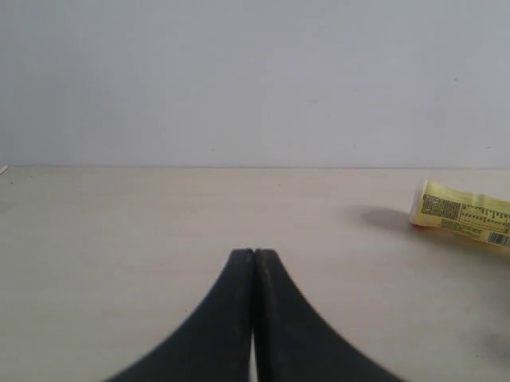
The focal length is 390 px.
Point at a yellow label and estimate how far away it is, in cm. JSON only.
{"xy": [479, 216], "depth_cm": 50.4}
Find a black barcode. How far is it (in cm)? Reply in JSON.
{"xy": [495, 238], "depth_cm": 49.8}
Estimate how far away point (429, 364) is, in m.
0.343
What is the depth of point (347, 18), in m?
0.604
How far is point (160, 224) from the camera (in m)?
0.543
